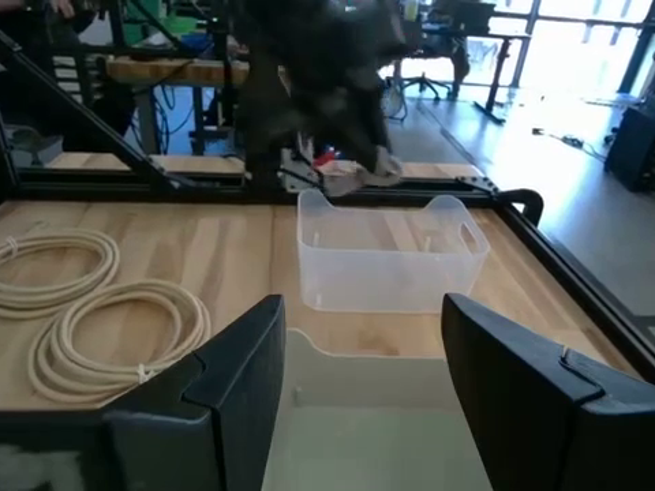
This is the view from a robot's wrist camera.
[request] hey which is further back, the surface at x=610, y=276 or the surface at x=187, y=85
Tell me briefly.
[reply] I think the surface at x=610, y=276.
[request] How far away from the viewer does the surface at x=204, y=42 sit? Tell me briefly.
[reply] I'd estimate 157 centimeters.
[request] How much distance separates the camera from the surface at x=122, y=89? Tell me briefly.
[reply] Roughly 160 centimeters from the viewpoint.
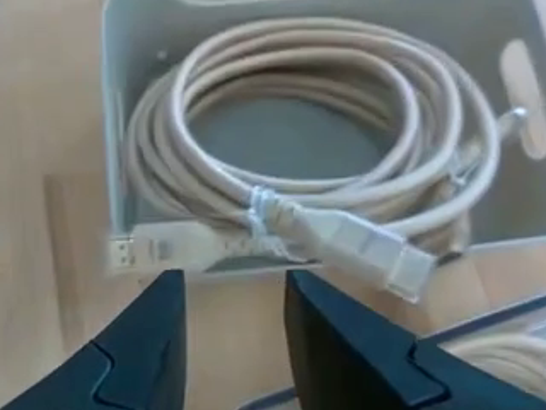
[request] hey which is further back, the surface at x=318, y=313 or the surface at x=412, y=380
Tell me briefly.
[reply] I think the surface at x=318, y=313.
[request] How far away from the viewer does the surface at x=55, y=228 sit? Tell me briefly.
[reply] I'd estimate 28 centimeters.
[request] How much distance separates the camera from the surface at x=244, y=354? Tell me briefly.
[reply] Roughly 28 centimeters from the viewpoint.
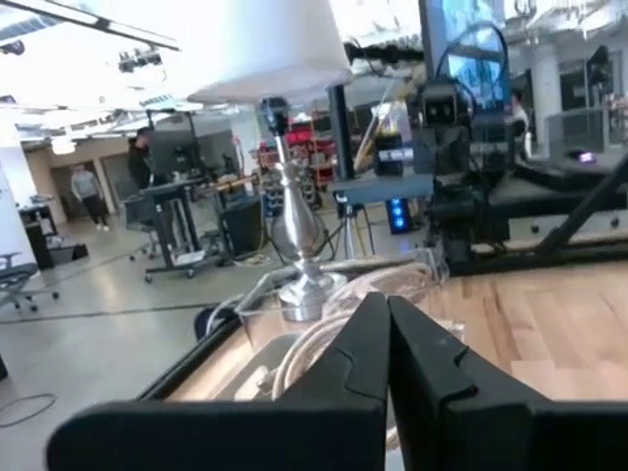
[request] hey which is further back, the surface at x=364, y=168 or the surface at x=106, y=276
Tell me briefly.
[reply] I think the surface at x=106, y=276.
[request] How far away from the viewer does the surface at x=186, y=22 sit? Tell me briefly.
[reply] I'd estimate 56 centimeters.
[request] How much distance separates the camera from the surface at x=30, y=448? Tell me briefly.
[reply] Roughly 233 centimeters from the viewpoint.
